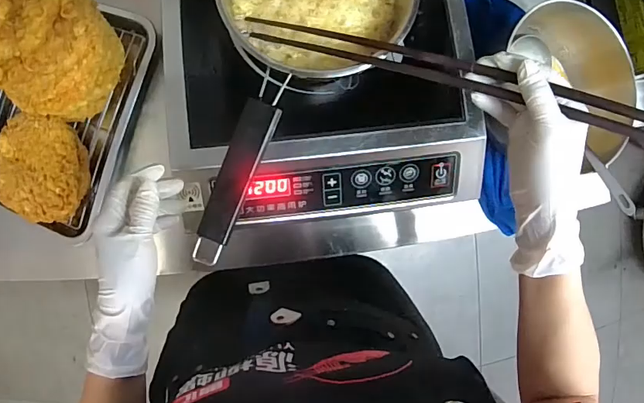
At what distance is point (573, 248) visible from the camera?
1.136ft

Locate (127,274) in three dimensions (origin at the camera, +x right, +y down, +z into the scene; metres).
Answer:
(-0.152, 0.062, 0.354)

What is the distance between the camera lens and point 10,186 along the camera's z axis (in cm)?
51.0

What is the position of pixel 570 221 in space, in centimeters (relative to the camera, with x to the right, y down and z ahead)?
(19.4, 2.1, 33.6)

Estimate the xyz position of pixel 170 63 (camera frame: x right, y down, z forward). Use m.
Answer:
(-0.163, -0.146, 0.479)

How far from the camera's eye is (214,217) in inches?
15.54

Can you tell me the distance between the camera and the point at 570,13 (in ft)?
1.89

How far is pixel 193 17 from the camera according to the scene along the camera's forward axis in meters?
0.48

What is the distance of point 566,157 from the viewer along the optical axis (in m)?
0.32

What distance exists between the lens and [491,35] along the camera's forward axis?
0.60 metres

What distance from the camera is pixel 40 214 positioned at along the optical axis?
0.52 m

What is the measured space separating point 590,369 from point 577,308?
0.230 ft

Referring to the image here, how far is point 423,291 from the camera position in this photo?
1435 mm

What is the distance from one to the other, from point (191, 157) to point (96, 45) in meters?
0.17
